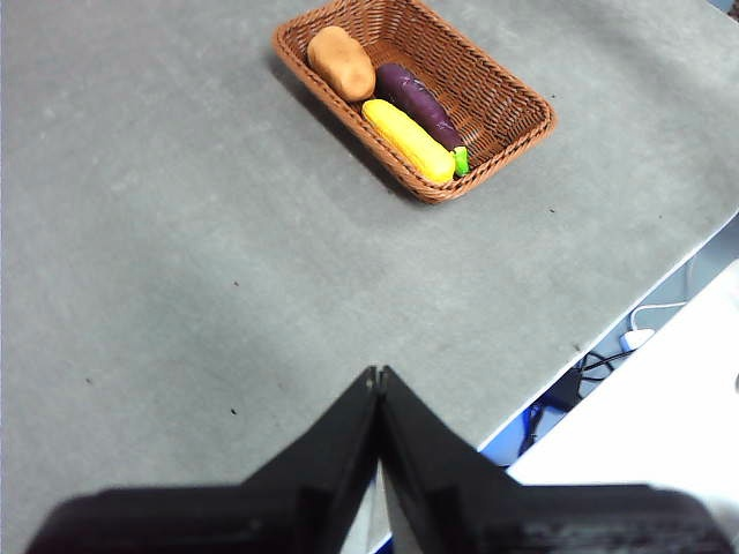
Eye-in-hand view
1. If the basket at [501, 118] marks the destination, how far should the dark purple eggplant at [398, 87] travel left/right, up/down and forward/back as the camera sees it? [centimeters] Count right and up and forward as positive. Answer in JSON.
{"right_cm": 11.7, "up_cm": -3.0, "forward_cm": 1.5}
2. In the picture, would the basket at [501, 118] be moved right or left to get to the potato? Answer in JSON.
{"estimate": "left"}
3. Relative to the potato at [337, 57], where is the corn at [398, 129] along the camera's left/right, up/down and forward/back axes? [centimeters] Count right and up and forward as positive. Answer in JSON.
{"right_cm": 6.6, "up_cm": -8.7, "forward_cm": -2.8}
